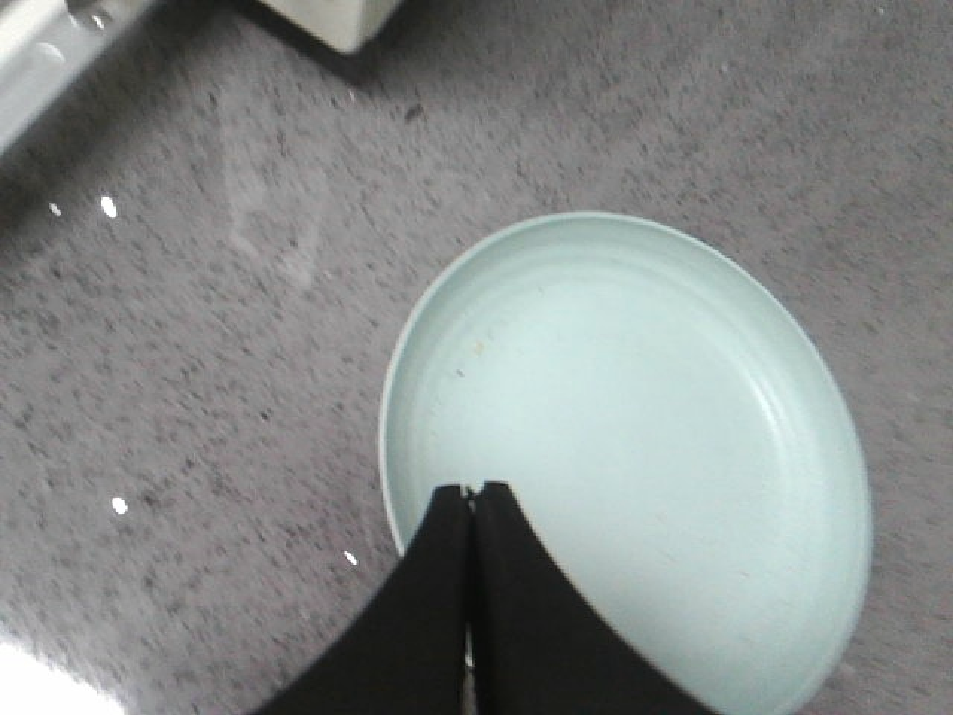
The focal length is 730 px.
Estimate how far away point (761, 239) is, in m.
0.367
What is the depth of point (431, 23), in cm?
35.0
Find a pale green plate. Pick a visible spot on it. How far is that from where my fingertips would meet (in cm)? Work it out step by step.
Where the fingertips would meet: at (486, 540), depth ≈ 11.7 cm
Pale green plate: at (593, 364), depth ≈ 31.1 cm
Ahead = object depth − fingertip depth = 31.1 − 11.7 = 19.4 cm
Right of the fingertips ≈ 4.7 cm
Down from the fingertips ≈ -2.2 cm
Distance = √(ahead² + right² + down²) = √(19.4² + 4.7² + (-2.2)²) = 20.1 cm
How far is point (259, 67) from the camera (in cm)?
31.5
